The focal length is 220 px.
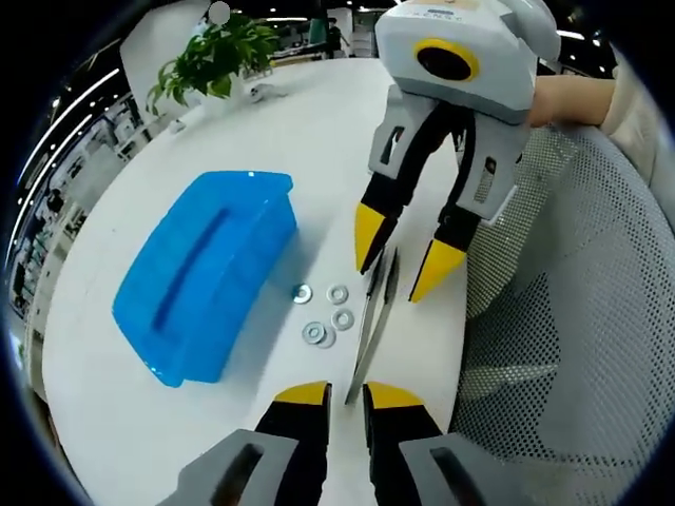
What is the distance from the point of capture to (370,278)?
16.8 centimetres

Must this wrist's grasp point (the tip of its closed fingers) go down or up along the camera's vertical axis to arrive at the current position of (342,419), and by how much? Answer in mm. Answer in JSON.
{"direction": "down", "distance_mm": 34}

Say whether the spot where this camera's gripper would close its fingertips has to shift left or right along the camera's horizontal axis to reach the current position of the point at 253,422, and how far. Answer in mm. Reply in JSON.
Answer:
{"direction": "left", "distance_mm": 71}

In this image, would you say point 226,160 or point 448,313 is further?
point 226,160

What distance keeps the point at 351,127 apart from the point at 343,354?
326 mm

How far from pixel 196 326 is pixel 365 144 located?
0.282 m

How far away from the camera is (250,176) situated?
0.163 meters

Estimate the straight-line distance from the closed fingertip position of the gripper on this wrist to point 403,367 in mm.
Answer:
37

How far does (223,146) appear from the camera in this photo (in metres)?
0.314

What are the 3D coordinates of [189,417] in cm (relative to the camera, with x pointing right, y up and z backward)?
(-13.0, -11.6, -11.5)

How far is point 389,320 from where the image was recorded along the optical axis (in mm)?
151

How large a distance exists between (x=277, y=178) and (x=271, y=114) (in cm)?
36.3

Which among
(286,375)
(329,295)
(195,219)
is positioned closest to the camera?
(286,375)

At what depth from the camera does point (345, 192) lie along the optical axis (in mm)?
216

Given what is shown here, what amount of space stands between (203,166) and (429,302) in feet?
1.295

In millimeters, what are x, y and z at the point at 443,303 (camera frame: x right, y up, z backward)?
(69, -21, -155)

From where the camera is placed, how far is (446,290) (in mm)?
159

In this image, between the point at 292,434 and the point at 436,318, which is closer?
the point at 292,434

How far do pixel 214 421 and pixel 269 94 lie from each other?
72.2 centimetres

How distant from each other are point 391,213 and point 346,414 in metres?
0.129

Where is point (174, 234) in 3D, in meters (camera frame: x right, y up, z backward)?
(-0.169, 0.038, -0.162)

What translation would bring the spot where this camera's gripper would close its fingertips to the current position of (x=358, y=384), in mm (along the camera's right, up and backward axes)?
(1, -12, -16)

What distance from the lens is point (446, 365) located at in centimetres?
13.3

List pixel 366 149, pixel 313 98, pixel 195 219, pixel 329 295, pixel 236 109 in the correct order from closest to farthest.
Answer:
pixel 329 295 < pixel 195 219 < pixel 366 149 < pixel 313 98 < pixel 236 109

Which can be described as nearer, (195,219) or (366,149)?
(195,219)

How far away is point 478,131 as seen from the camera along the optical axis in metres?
0.086

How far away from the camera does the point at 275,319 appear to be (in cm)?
15.5
